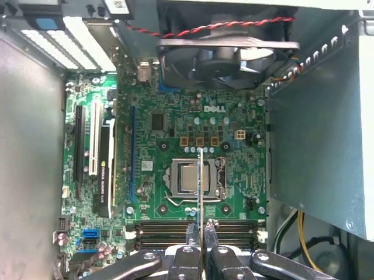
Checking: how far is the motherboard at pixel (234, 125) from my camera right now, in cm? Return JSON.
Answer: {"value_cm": 28.3}
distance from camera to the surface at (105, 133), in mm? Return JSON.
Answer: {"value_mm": 210}
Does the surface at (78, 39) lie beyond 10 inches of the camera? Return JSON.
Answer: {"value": false}
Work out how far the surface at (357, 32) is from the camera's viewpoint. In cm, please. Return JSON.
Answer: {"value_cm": 14.9}
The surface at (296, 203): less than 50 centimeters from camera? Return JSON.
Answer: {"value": true}
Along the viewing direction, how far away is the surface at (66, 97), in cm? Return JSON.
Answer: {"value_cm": 28.2}
